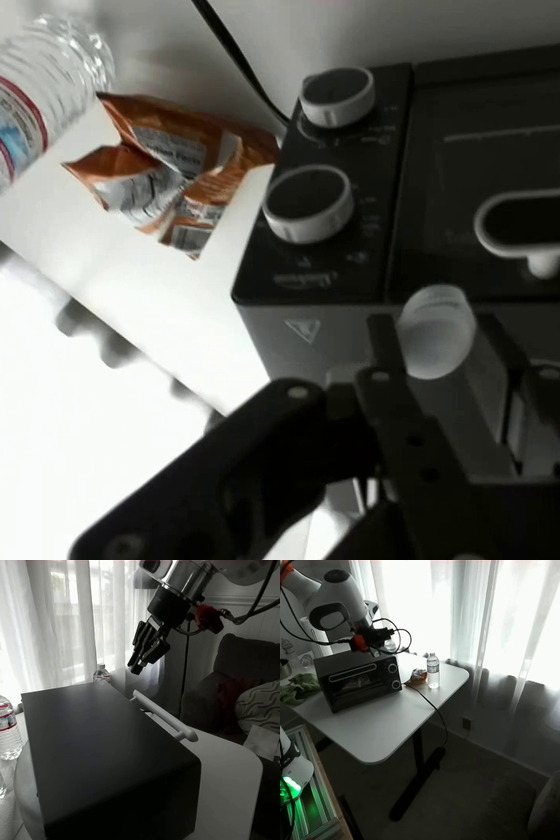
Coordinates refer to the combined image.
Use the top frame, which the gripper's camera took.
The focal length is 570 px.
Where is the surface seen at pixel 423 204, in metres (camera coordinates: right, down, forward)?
(0.069, -0.036, 0.268)

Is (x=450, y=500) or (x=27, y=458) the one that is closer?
(x=450, y=500)

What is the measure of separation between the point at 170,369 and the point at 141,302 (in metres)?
0.114

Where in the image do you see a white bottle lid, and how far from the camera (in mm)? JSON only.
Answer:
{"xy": [437, 341], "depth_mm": 154}

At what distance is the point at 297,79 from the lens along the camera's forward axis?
0.391 m

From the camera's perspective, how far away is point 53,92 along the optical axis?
0.372 meters

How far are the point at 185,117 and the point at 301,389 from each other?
12.12 inches

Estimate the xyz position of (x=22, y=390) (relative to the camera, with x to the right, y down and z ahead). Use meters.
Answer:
(-0.283, 0.122, 0.660)

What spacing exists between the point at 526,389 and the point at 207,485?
7.0cm

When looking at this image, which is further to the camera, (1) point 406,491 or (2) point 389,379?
(2) point 389,379

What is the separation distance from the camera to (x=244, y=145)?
16.54 inches

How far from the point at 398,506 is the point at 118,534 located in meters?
0.041

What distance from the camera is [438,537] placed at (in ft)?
0.235

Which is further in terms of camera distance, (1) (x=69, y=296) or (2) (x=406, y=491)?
(1) (x=69, y=296)

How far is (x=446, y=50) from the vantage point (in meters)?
0.350

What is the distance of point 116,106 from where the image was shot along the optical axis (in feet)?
1.253

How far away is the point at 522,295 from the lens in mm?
219

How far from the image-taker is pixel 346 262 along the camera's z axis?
0.255 metres
